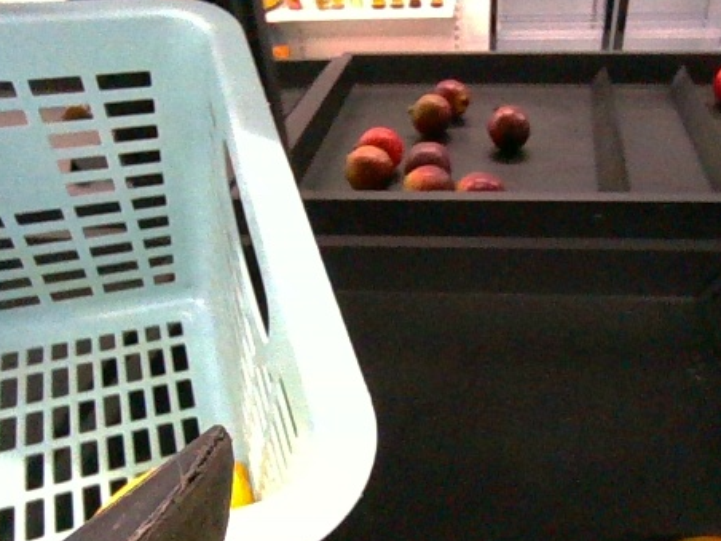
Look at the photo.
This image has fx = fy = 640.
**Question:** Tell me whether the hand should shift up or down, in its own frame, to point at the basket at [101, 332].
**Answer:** Down.

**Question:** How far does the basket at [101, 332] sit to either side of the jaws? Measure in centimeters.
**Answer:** Left 22.3 cm.

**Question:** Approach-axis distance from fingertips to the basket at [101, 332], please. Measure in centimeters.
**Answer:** 26.2 cm.

